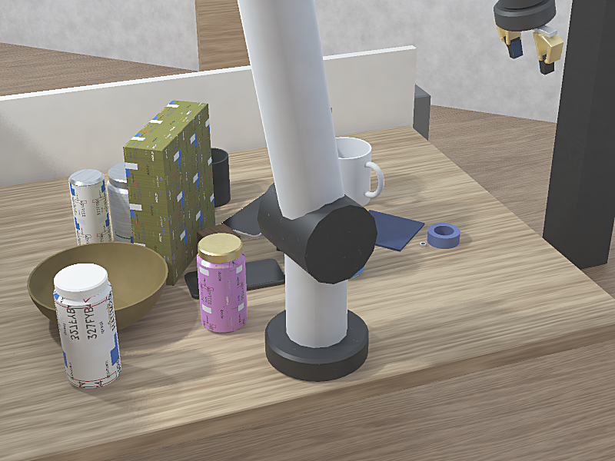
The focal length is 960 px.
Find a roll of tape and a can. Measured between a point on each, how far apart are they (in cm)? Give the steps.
Roll of tape: at (443, 236), depth ~ 150.7 cm
Can: at (90, 207), depth ~ 143.9 cm
Difference across the image ~ 54.0 cm
Depth difference = 150.7 - 143.9 = 6.8 cm
Straight-line distance = sqrt(difference across the image**2 + depth difference**2) = sqrt(54.0**2 + 6.8**2) = 54.4 cm
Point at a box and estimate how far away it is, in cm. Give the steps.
Position in the image: (171, 184)
Edge pixels: (164, 107), (175, 283)
Size in pixels = sqrt((175 - 164)**2 + (283 - 107)**2) = 176 px
True size ~ 26.3 cm
Distance from the camera = focal length * true size / size in pixels = 960 * 26.3 / 176 = 143.5 cm
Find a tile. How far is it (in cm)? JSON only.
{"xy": [394, 230], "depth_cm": 155.4}
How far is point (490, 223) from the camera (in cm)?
158.1
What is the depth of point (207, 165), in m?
1.50
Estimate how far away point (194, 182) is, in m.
1.45
